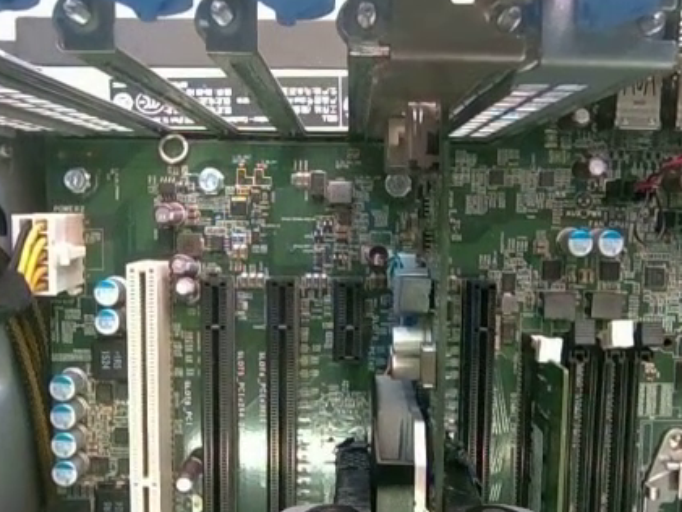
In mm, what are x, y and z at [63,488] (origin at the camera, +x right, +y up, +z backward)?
(-88, -74, -204)

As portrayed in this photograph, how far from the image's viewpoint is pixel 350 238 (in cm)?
20.1

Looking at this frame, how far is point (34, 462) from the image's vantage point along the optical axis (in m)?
0.206

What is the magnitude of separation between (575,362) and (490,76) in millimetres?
119

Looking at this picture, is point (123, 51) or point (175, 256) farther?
point (175, 256)

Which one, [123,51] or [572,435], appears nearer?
[123,51]

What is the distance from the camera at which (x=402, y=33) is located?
0.298ft

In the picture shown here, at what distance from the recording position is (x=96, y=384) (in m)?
0.204

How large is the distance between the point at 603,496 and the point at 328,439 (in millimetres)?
92

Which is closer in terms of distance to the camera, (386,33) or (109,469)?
(386,33)

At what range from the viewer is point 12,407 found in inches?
7.69

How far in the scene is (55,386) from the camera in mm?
200

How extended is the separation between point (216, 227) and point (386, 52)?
4.73 inches

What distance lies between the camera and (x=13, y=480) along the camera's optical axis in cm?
19.5

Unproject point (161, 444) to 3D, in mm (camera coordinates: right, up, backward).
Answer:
(-55, -58, -197)

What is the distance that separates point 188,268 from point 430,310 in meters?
0.080

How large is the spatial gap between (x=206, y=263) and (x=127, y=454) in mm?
67

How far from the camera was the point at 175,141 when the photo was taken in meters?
0.199

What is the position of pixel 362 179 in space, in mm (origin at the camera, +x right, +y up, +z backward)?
(7, 24, -200)

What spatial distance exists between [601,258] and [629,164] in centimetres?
3.1

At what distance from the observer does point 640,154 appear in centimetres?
19.6
